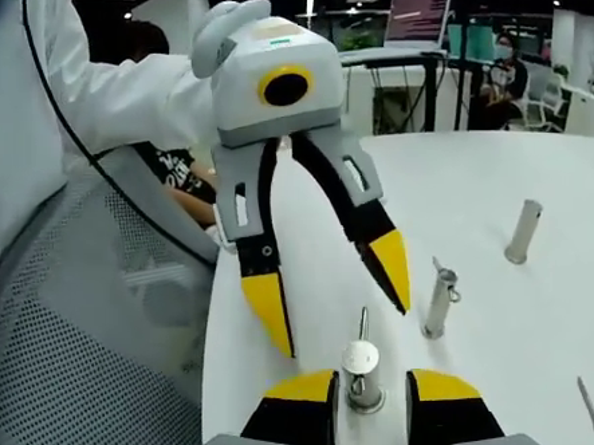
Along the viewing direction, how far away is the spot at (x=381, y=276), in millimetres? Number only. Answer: 152
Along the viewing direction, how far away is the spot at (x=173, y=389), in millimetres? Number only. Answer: 208
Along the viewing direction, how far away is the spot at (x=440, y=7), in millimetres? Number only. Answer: 445
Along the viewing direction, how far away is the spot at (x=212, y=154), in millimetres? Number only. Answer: 170
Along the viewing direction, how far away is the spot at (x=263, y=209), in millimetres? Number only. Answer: 162
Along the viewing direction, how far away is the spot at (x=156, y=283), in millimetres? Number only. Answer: 252
